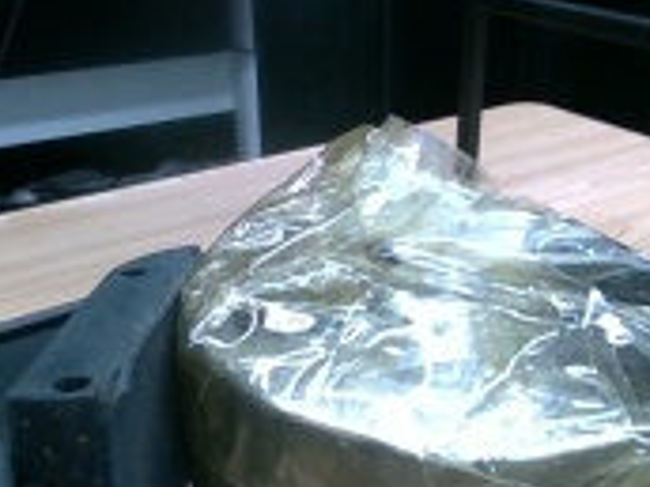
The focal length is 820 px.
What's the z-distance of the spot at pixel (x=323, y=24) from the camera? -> About 199.7 centimeters
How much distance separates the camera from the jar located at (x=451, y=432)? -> About 6.5 centimeters
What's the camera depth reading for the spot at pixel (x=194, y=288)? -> About 8.8 centimeters
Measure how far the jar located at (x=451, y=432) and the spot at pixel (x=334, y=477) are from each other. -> About 1.0 centimeters
